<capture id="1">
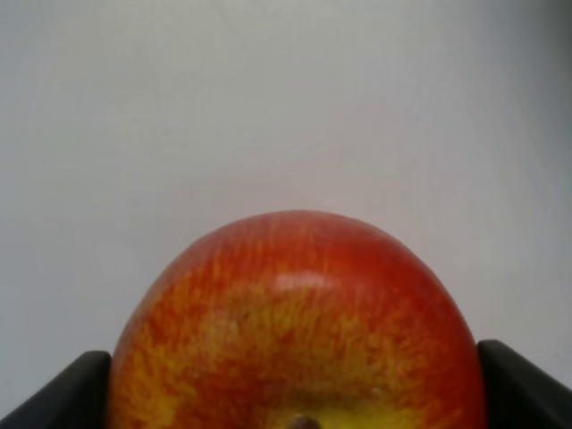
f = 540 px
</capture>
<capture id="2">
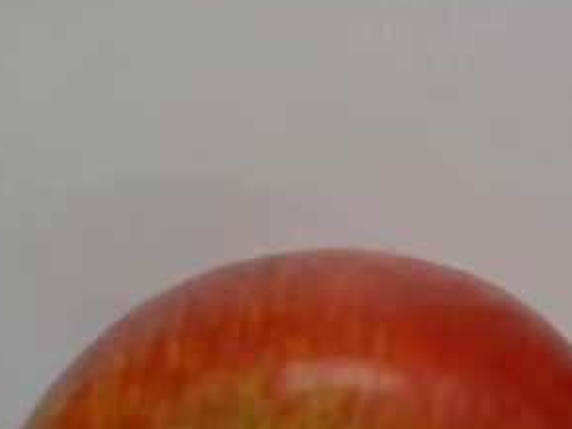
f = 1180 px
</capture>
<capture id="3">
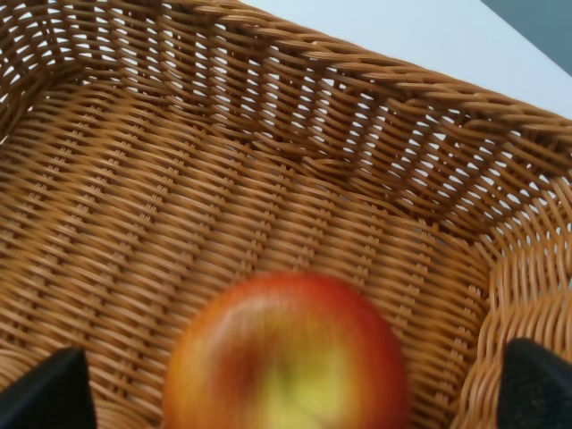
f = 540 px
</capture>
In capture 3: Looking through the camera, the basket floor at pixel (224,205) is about 0.261 m away.
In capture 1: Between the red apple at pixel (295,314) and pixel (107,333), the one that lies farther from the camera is pixel (107,333).
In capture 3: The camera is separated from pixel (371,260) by 0.255 m.
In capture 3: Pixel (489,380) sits 0.217 m from the camera.
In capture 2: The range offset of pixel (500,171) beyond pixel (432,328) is 0.058 m.
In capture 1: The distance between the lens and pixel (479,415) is 0.102 m.
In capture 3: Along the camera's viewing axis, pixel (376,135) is 0.245 m out.
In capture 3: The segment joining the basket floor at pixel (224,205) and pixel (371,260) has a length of 0.075 m.
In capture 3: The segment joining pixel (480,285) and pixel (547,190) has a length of 0.053 m.
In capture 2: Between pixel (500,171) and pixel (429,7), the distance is 0.025 m.
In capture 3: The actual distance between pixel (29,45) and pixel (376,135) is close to 0.174 m.
